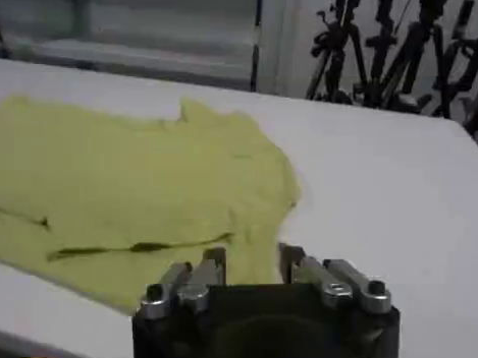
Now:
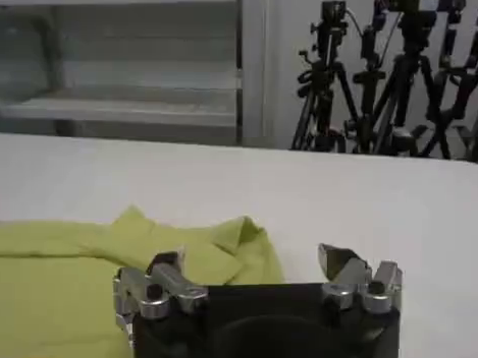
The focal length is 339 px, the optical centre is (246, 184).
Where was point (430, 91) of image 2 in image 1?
[440, 61]
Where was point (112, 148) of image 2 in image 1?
[140, 86]
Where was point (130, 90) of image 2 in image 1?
[153, 38]
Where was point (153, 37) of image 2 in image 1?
out of view
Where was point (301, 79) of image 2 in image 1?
[317, 40]
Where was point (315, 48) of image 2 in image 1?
[332, 9]
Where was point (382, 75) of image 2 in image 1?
[394, 41]
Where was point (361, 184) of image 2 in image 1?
[350, 130]
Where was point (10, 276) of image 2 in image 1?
[69, 165]
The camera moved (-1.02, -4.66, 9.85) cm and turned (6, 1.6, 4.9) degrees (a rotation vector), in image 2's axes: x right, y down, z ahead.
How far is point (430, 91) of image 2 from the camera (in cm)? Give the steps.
Match in image 1: (440, 61)
Lens distortion: small
With the camera's turn undone = (440, 61) rotated by (-6, -1.6, -4.9) degrees = (412, 87)
Parallax in x = 412 - 430 = -18 px
Pixels from centre = 412 - 246 = 166 px
Depth = (focal length * move right - pixels from centre * move ahead) / parallax = (339 * (-1.02) - 166 * 9.85) / (-18) = (-345.78 - 1635.1) / (-18) = -1980.88 / (-18) = 110.0 cm
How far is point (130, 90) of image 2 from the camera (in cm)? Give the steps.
Match in image 1: (153, 38)
Lens distortion: small
With the camera's turn undone = (153, 38) rotated by (-6, -1.6, -4.9) degrees = (136, 86)
Parallax in x = 136 - 130 = 6 px, too small to triangulate
Depth ~ 139.9 cm
